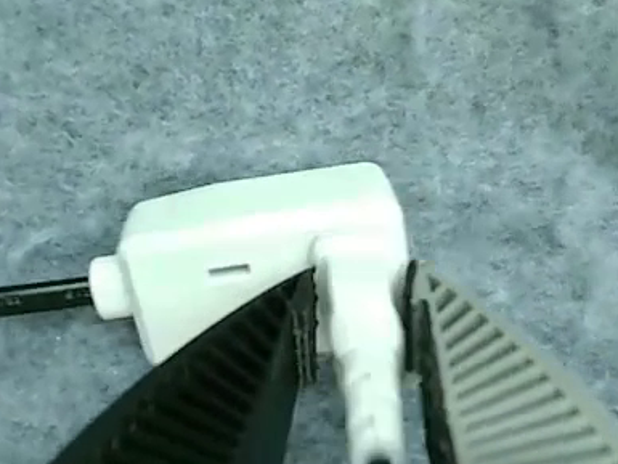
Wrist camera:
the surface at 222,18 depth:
12.4 centimeters
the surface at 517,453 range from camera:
8.6 centimeters
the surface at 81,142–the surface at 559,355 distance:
10.3 centimeters
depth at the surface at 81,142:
13.2 centimeters
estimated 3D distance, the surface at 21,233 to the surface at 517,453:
9.7 centimeters
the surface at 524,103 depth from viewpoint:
12.9 centimeters
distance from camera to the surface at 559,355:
14.9 centimeters
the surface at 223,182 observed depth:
13.5 centimeters
